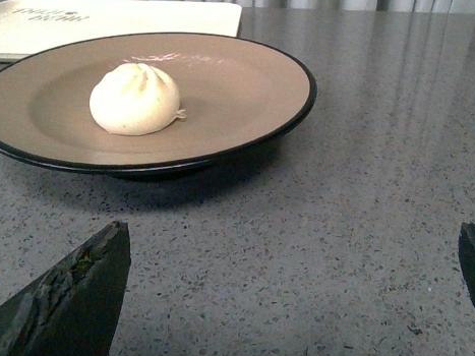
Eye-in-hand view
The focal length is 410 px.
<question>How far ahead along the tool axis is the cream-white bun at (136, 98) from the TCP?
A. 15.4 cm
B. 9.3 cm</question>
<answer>A. 15.4 cm</answer>
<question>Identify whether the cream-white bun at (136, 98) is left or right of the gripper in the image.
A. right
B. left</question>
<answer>B. left</answer>
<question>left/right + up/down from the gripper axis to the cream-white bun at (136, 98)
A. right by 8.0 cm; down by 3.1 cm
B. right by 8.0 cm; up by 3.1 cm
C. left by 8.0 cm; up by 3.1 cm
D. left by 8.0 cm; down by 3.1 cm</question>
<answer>D. left by 8.0 cm; down by 3.1 cm</answer>
